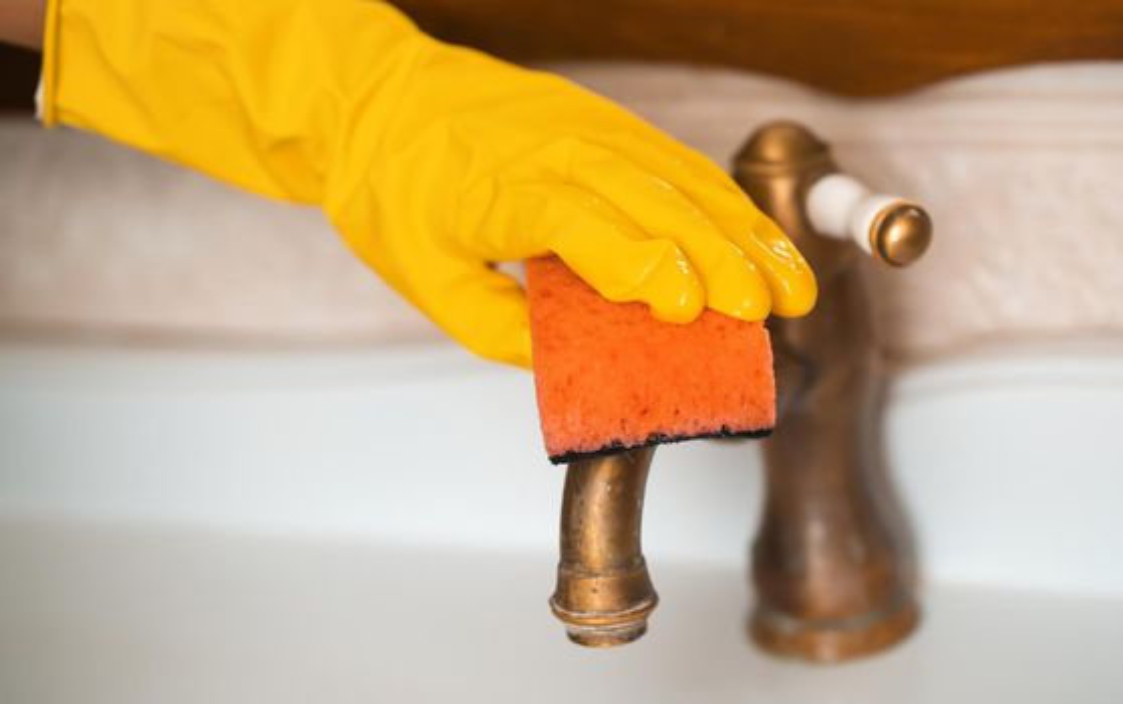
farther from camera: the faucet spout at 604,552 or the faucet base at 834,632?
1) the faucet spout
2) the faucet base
2
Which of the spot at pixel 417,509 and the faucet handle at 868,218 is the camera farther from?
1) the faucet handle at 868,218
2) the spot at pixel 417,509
2
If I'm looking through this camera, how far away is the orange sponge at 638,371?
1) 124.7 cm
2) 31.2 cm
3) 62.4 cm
3
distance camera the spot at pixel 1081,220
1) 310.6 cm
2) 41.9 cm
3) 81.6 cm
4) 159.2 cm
3
